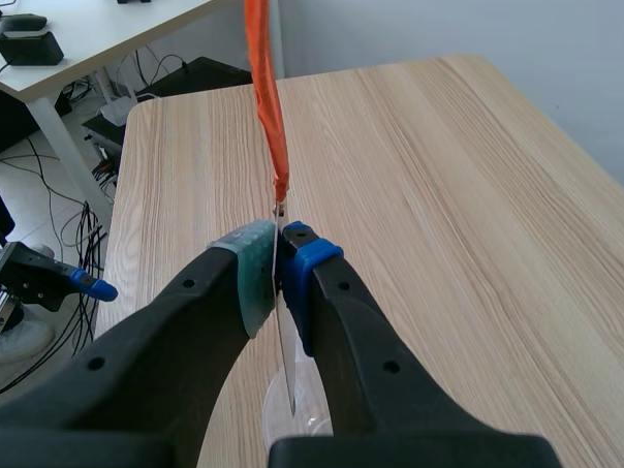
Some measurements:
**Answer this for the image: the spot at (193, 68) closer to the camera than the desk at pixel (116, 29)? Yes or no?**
no

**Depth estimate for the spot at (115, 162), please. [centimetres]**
approx. 107.7 centimetres

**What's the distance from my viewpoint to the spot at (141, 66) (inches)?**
approx. 58.6 inches

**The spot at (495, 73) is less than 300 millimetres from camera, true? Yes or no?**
no

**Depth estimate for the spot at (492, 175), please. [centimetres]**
approx. 49.9 centimetres

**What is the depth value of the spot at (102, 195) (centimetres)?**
approx. 93.4 centimetres

